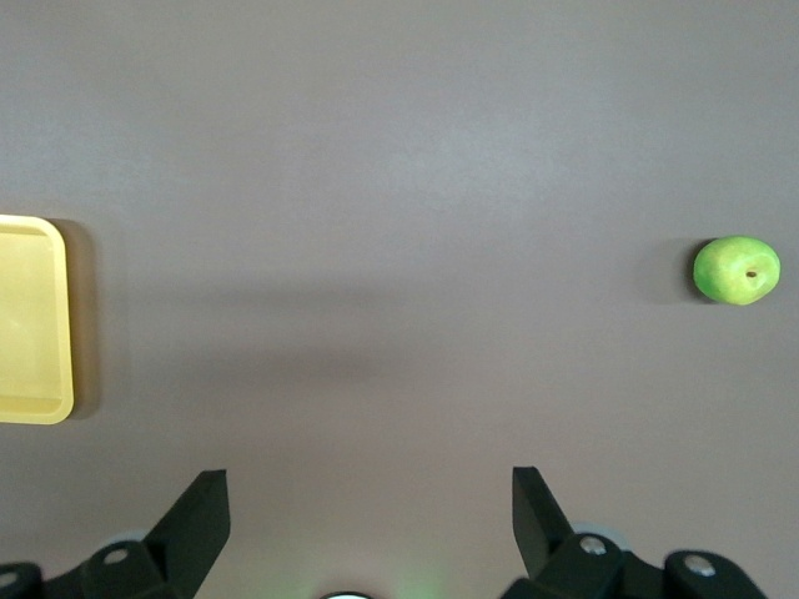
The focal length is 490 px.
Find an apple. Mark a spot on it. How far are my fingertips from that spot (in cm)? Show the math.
Where the fingertips would meet: at (370, 477), depth ≈ 16.4 cm
Apple: at (737, 270), depth ≈ 54.0 cm
Forward = object depth - fingertip depth = 54.0 - 16.4 = 37.6 cm
Right of the fingertips ≈ 38.8 cm
Down from the fingertips ≈ -9.5 cm
Straight-line distance = sqrt(forward^2 + right^2 + down^2) = sqrt(37.6^2 + 38.8^2 + (-9.5)^2) = 54.9 cm
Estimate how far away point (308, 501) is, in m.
0.662
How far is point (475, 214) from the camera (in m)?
0.594
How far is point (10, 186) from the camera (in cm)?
59.0
